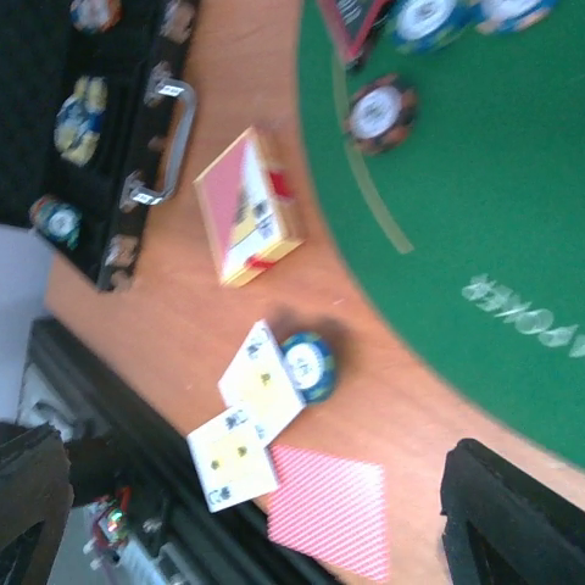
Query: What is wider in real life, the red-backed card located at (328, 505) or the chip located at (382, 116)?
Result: red-backed card
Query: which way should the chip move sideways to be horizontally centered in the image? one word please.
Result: left
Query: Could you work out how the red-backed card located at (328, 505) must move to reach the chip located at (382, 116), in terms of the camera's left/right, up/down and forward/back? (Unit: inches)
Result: right 1.0, up 8.9, back 1.1
